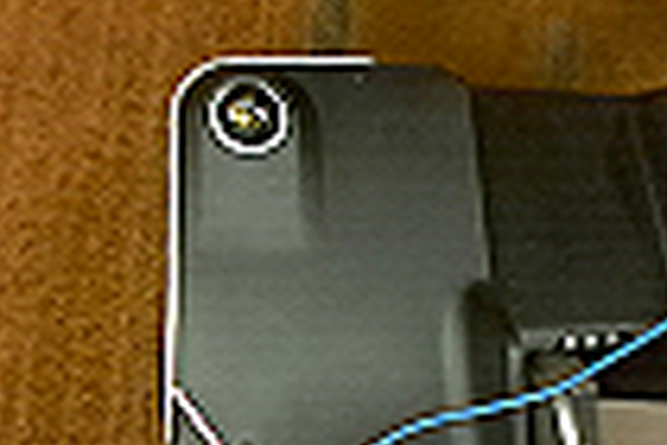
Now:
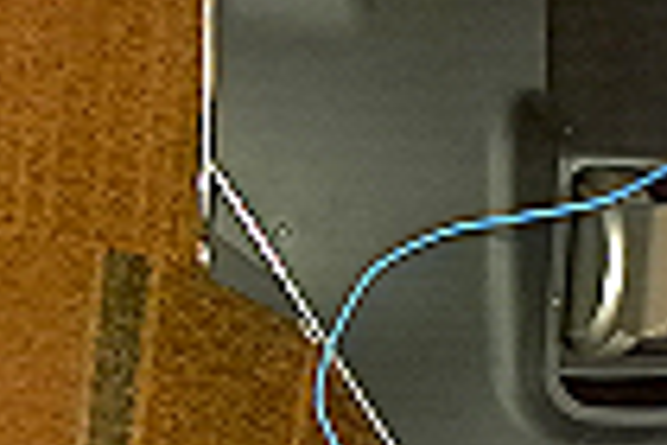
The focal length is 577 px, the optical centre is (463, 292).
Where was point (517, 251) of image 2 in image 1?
[480, 441]
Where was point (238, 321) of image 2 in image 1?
out of view
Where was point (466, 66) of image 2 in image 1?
[414, 269]
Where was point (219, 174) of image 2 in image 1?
[180, 397]
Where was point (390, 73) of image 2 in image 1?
[344, 283]
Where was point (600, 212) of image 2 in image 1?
[551, 403]
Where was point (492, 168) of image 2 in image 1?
[447, 359]
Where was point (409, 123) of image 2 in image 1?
[365, 327]
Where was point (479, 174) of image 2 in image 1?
[435, 367]
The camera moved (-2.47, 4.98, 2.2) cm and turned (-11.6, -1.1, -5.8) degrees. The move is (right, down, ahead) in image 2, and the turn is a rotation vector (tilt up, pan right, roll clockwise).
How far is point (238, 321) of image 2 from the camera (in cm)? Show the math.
Match in image 1: out of view, so can't triangulate
Depth by eye ≈ 66.4 cm
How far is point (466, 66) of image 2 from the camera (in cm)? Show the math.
Match in image 1: (414, 269)
Lens distortion: small
Without the rotation = (414, 269) rotated by (11.6, 1.1, 5.8) degrees = (433, 145)
Parallax in y = 145 − 66 = 79 px
Pixels from centre = 145 − 292 = -147 px
Depth = (focal length × move down − pixels from centre × move ahead) / parallax = (577 × 4.98 − (-147) × 2.2) / 79 = (2873.46 − (-323.4)) / 79 = 3196.86 / 79 = 40.5 cm
